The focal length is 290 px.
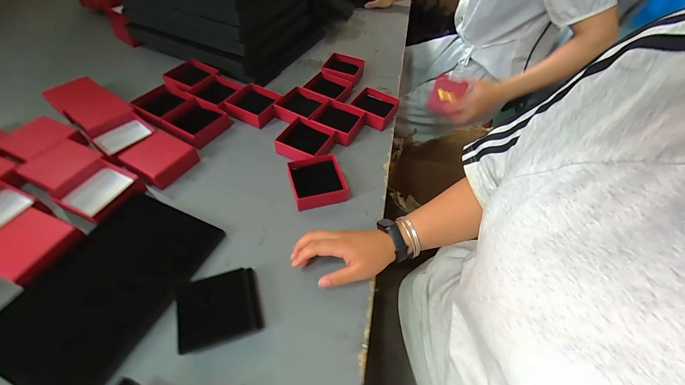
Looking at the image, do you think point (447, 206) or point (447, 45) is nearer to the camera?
point (447, 206)

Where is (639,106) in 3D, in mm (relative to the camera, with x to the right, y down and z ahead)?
(191, -55, 186)

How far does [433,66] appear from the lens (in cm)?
107.1

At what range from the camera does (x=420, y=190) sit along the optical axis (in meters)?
1.125

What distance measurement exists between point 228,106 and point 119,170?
231 mm

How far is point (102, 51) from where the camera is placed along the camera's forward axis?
92.8cm

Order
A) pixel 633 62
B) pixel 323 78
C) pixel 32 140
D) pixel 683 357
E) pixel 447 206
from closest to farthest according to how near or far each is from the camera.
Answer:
pixel 683 357 → pixel 633 62 → pixel 447 206 → pixel 32 140 → pixel 323 78

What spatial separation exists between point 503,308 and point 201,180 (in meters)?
0.493

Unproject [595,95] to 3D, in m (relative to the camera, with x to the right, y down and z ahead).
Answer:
(0.183, -0.070, 0.209)

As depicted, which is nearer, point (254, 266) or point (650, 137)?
point (650, 137)

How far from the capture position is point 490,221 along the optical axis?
0.293 metres

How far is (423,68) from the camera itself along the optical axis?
1.085 m

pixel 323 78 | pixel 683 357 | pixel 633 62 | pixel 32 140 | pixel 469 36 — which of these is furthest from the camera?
pixel 469 36

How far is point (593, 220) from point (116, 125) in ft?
2.415

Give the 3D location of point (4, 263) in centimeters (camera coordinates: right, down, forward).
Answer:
(-43.1, 9.1, 36.8)

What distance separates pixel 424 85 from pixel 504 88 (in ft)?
1.148

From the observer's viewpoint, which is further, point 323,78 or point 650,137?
point 323,78

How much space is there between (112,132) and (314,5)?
64.5 cm

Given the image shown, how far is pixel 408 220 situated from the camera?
426 mm

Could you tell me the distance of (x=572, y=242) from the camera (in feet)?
0.679

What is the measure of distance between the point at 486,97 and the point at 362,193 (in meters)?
0.505

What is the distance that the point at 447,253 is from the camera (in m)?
0.486

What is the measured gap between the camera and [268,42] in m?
0.721
